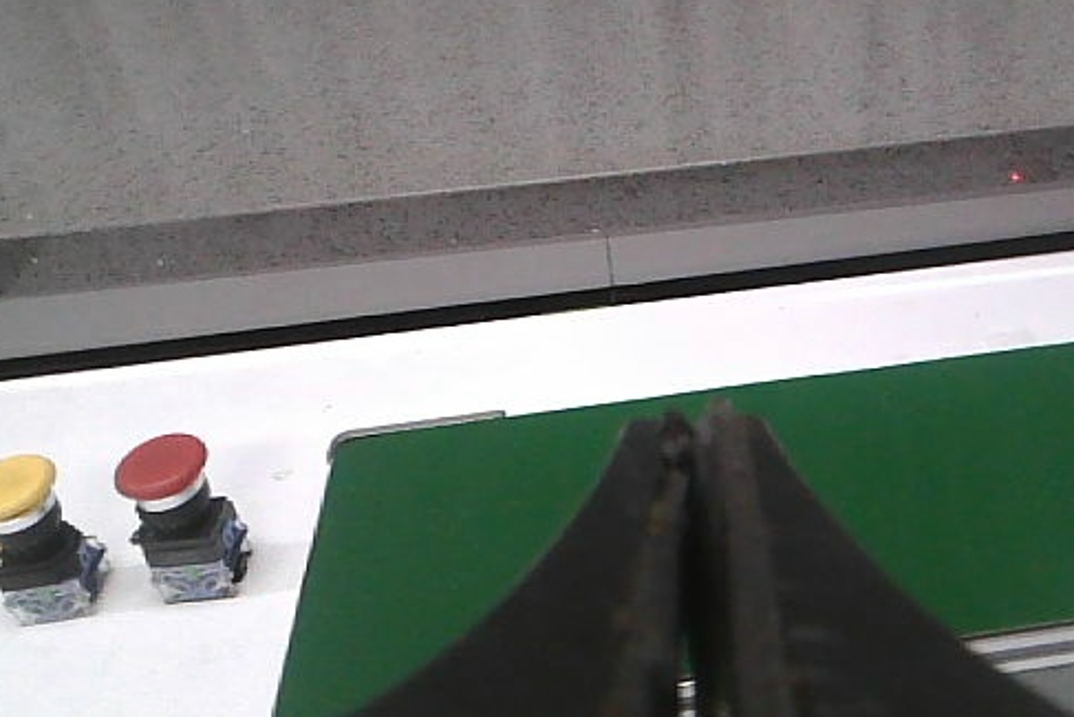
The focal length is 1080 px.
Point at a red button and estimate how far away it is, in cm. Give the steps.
Position in the image: (164, 466)
Endpoints: (117, 467), (203, 467)
Span in pixels = 203 - 117 = 86 px
Actual span ~ 3.7 cm
Distance from the camera = focal length * actual span / span in pixels = 1080 * 3.7 / 86 = 46.5 cm
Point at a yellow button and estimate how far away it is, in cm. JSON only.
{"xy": [16, 482], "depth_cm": 47.0}
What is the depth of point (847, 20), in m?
0.818
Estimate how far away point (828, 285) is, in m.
0.685
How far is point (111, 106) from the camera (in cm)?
75.8
